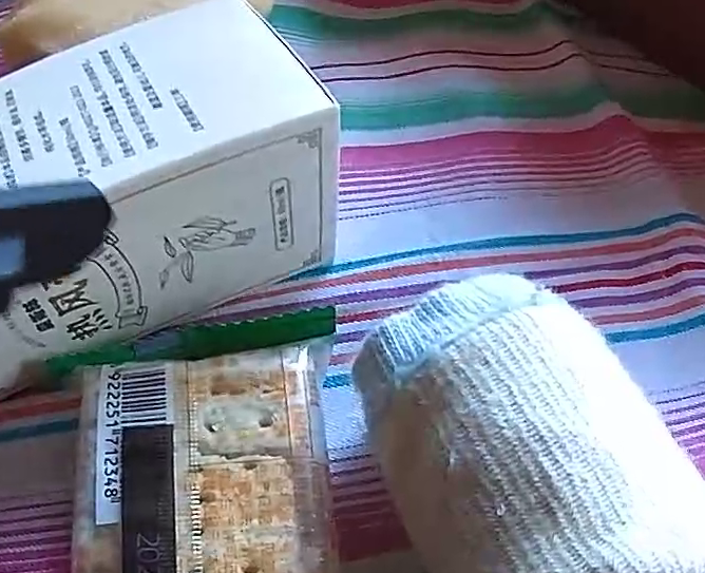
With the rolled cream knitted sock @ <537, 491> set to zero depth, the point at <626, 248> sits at 79 mm.
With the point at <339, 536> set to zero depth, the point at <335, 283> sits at 33 mm.
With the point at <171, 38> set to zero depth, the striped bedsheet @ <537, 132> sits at 59 mm.
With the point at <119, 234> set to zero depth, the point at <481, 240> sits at 50 mm.
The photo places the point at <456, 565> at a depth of 94 mm.
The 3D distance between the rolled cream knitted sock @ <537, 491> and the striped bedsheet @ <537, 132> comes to 130 mm.
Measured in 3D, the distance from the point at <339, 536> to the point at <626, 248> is 111 mm.
